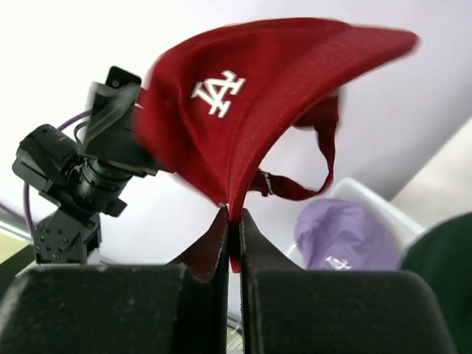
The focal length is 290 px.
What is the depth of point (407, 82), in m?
0.565
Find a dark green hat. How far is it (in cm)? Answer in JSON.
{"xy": [439, 257], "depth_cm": 19.0}
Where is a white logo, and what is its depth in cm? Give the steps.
Position in the image: (336, 262)
Opposite edges: (329, 262), (351, 267)
Apparent size = √((351 − 329)² + (267 − 262)²) = 23 px
Physical size ≈ 3.9 cm
Distance = focal length × physical size ÷ apparent size = 290 × 3.9 ÷ 23 = 49.2 cm
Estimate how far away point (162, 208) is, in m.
0.697
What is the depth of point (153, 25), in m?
0.532
